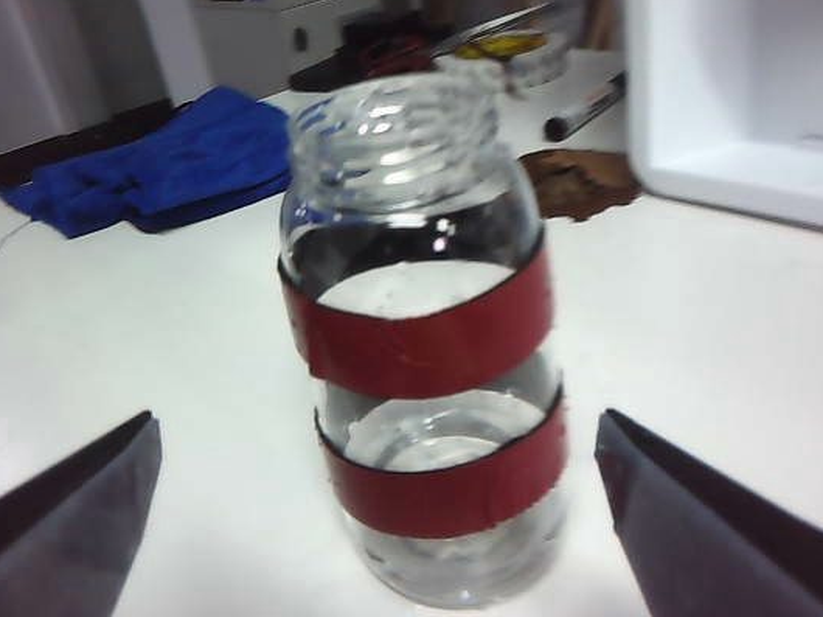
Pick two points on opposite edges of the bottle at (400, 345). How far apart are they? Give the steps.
Real span ≈ 5.5 cm
Edges: (305, 357), (549, 327)
Span in pixels = √((549 - 305)² + (357 - 327)²) = 246 px
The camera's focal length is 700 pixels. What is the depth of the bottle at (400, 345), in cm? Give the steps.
Distance = focal length · real span / span in pixels = 700 · 5.5 / 246 = 15.7 cm
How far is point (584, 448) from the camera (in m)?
0.232
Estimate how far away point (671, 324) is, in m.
0.282
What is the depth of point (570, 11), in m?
2.490
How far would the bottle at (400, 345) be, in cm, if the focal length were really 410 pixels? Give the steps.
Distance = focal length · real span / span in pixels = 410 · 5.5 / 246 = 9.2 cm
